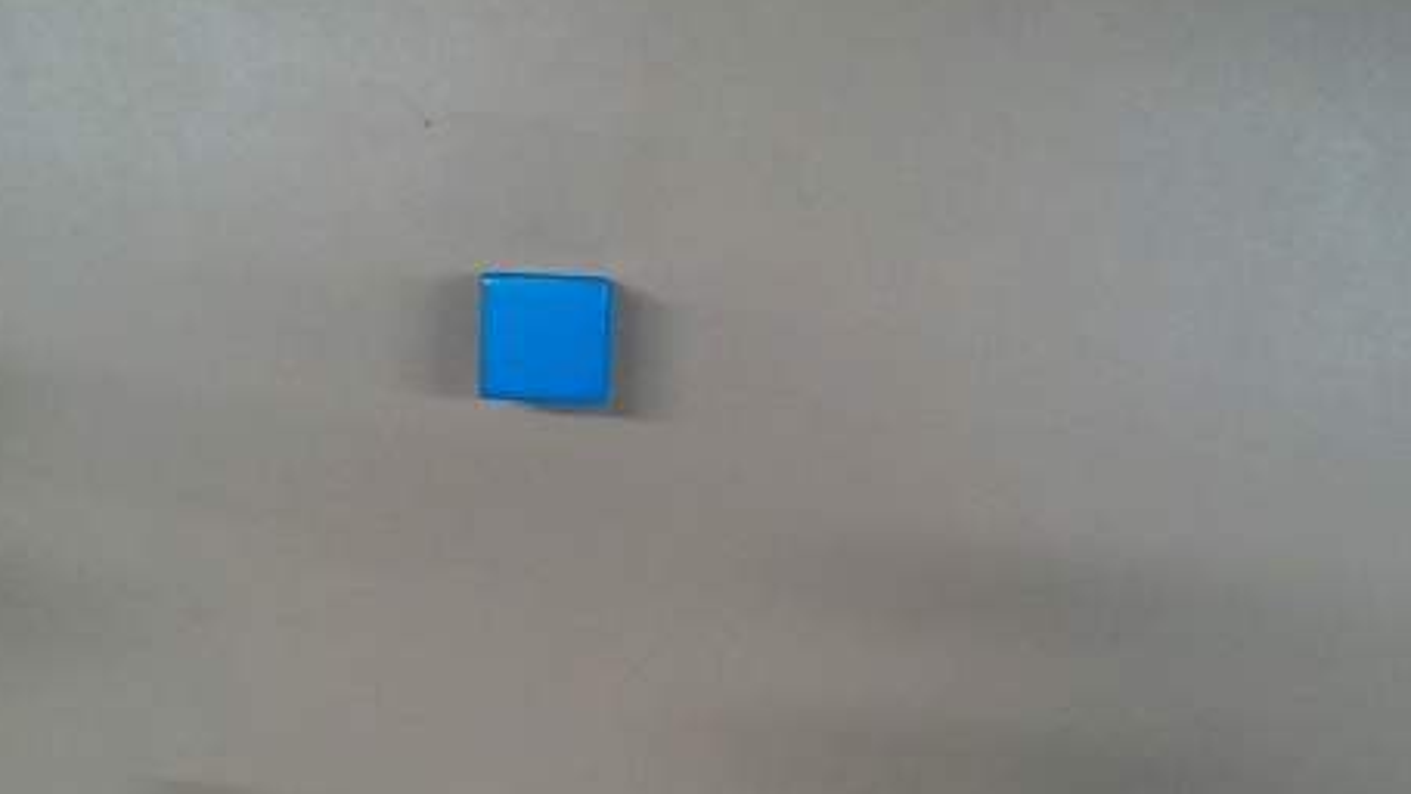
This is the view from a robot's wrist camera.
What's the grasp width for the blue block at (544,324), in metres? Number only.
0.049
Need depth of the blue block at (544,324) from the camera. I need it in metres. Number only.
0.466
